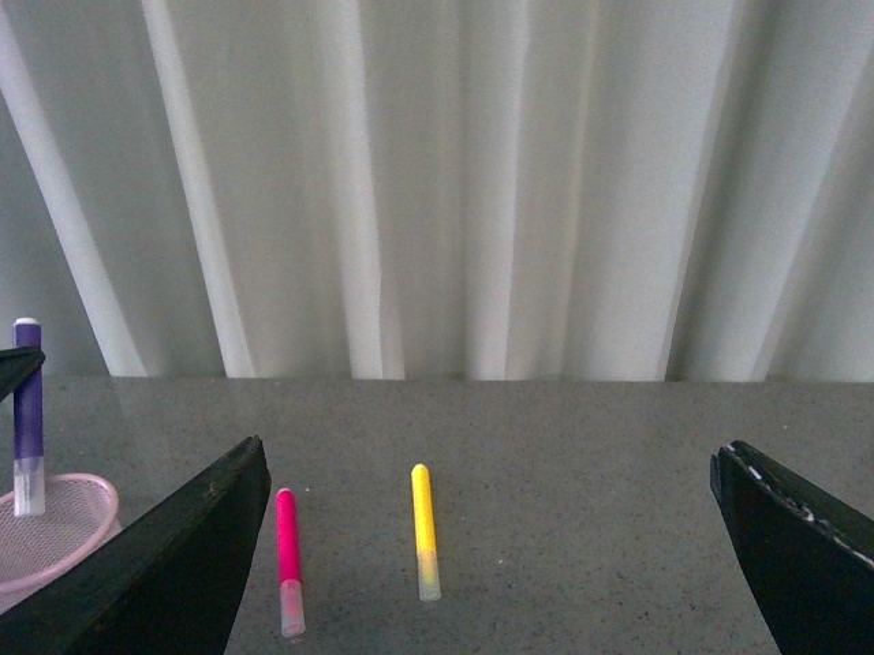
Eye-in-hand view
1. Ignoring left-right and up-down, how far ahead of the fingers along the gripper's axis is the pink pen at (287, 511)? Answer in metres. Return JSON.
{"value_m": 0.25}
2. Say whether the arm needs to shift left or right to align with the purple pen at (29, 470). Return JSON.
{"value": "left"}
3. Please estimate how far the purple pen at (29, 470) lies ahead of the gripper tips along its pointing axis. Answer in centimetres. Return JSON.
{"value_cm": 16}
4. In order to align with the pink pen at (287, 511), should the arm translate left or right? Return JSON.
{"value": "left"}
